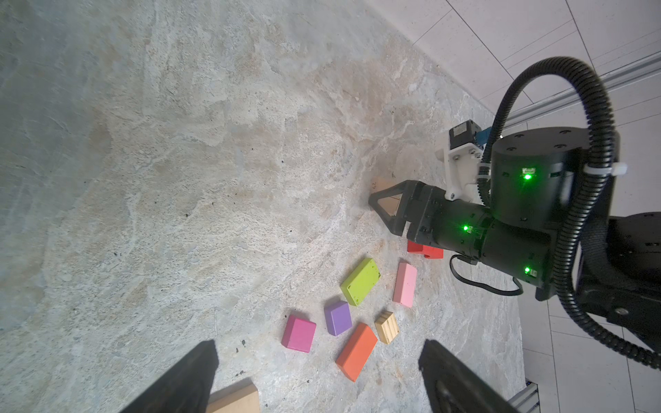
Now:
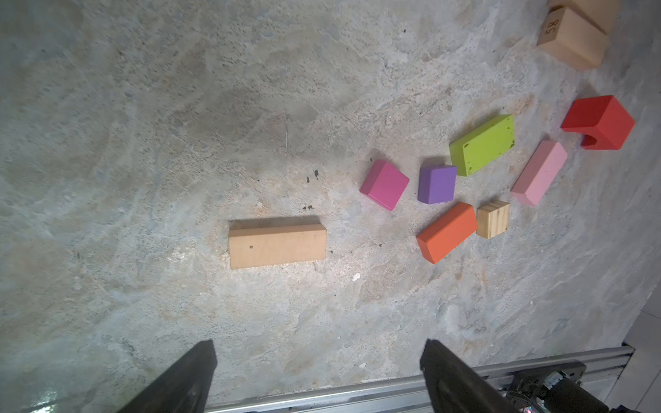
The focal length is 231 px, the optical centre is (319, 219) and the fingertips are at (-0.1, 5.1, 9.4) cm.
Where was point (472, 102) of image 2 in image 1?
[346, 255]
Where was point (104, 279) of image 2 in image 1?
out of view
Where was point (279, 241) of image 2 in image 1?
out of view
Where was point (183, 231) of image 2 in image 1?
out of view
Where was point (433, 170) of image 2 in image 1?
[331, 311]
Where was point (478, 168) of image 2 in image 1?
[364, 296]
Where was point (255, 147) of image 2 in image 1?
[189, 340]
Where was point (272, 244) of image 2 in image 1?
out of view
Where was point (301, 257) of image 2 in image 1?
out of view
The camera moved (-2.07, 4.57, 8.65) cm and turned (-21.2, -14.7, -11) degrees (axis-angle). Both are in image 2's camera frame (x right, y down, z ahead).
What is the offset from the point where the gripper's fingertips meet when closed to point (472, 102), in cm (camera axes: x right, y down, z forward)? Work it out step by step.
In image 1: (346, 255)
Lens distortion: small, but non-square pixels can throw off triangulation
Estimated depth ≈ 21.2 cm
Right of the camera ≈ 14.1 cm
Down from the camera ≈ -10.1 cm
From the fingertips = (right, down, depth) - fingertips = (14.1, -10.1, 21.2) - (-0.1, 5.1, 9.4) = (14.2, -15.2, 11.8) cm
If I closed now, would that point be between the fingertips? no
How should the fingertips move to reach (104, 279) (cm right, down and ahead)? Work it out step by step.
In image 1: out of view, so can't triangulate
Estimated depth ≈ 15.9 cm
Right of the camera ≈ -14.8 cm
Down from the camera ≈ 3.8 cm
From the fingertips = (right, down, depth) - fingertips = (-14.8, 3.8, 15.9) - (-0.1, 5.1, 9.4) = (-14.7, -1.3, 6.5) cm
If I closed now, would that point be between the fingertips? no
